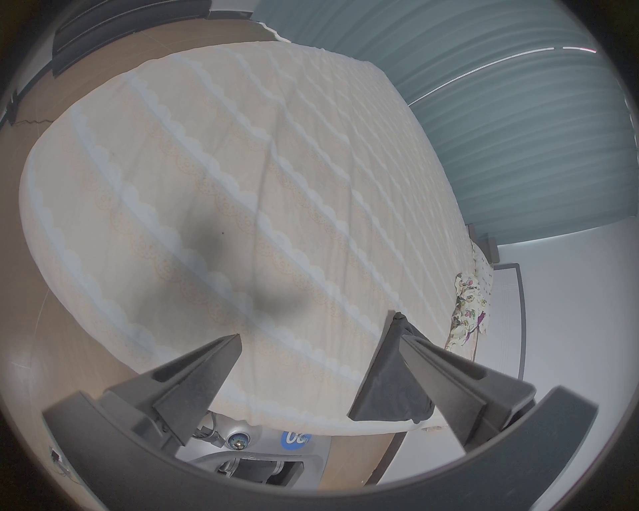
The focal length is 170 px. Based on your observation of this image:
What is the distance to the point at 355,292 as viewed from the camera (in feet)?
0.77

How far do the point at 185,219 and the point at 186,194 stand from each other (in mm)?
23

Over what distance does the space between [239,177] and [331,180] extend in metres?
0.13

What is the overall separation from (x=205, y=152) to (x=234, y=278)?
127 millimetres

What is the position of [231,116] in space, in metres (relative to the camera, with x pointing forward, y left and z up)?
(0.154, 0.102, 0.162)

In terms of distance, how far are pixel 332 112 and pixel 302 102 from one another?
0.07 metres

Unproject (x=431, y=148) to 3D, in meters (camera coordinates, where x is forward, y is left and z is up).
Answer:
(0.849, -0.702, 0.669)

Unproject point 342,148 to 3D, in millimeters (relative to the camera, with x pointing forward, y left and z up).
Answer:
(266, -41, 184)

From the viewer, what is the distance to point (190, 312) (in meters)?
0.12

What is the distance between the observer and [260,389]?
0.457ft

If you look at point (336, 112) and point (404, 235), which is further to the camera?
point (404, 235)

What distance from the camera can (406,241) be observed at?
352mm

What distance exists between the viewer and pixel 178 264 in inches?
4.54

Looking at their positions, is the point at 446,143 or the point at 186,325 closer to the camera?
the point at 186,325

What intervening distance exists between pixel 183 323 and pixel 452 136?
5.745 feet

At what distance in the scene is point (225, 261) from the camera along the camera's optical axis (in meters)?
0.14

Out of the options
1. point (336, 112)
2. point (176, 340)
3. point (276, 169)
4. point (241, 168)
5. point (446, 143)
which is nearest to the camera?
point (176, 340)

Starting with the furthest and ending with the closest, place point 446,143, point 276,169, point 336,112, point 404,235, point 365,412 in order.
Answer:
1. point 446,143
2. point 404,235
3. point 336,112
4. point 365,412
5. point 276,169

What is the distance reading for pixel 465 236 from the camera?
1022 mm

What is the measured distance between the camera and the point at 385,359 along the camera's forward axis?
0.778ft

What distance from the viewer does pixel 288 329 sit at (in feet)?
0.55

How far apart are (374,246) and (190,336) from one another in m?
0.27

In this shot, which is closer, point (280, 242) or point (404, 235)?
point (280, 242)
